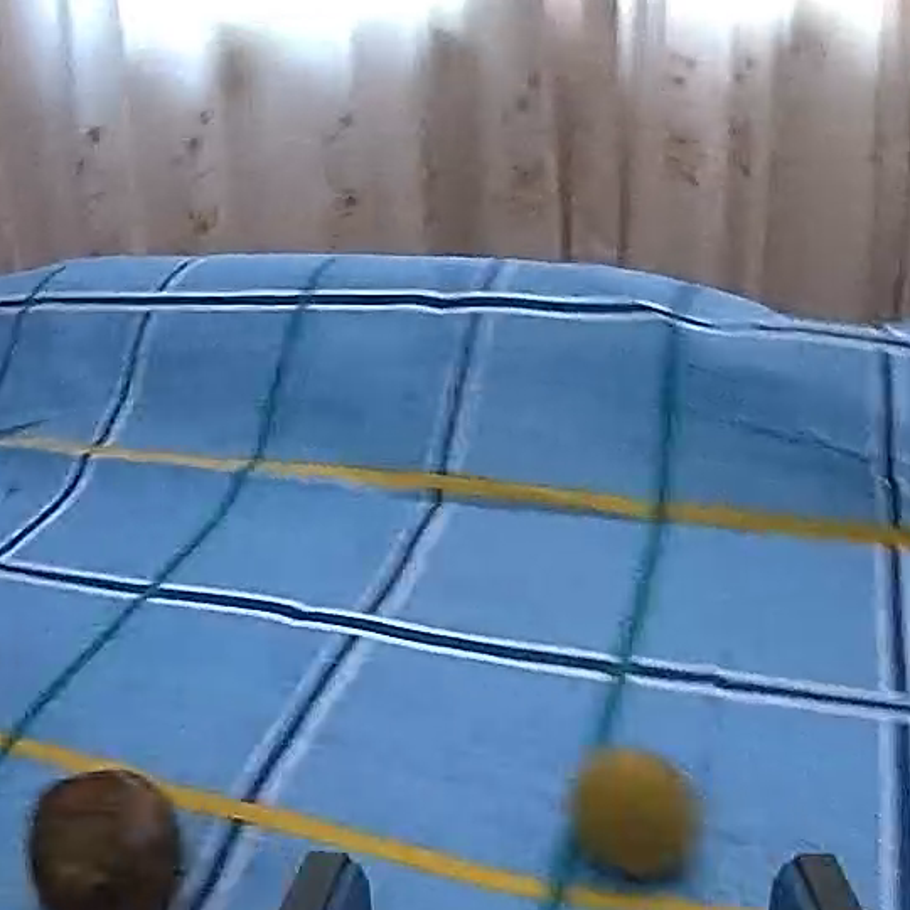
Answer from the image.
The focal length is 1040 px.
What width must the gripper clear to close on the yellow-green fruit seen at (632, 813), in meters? 0.029 meters
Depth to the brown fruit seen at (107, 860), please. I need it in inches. 7.4 inches
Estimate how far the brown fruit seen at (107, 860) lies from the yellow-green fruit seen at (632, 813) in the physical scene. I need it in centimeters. 11.0 centimeters
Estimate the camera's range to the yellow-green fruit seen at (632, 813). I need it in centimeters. 21.6 centimeters
